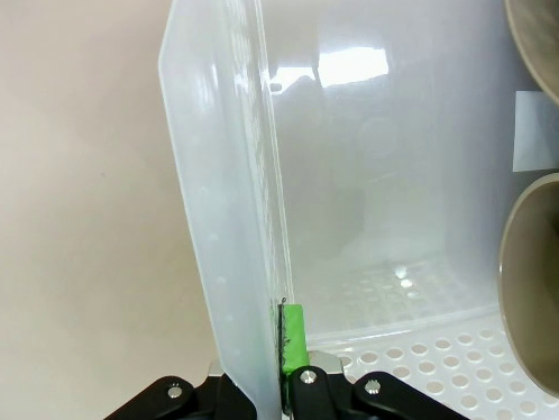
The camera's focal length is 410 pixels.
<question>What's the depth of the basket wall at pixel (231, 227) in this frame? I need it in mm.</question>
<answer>83 mm.</answer>
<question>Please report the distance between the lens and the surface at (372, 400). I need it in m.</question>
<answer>0.09 m.</answer>
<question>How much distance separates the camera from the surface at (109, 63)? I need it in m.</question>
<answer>0.18 m.</answer>
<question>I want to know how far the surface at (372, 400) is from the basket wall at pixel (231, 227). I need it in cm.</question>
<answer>5 cm.</answer>
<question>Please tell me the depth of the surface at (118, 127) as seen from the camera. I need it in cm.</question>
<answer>19 cm.</answer>
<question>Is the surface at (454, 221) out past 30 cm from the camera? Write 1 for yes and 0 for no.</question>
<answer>0</answer>
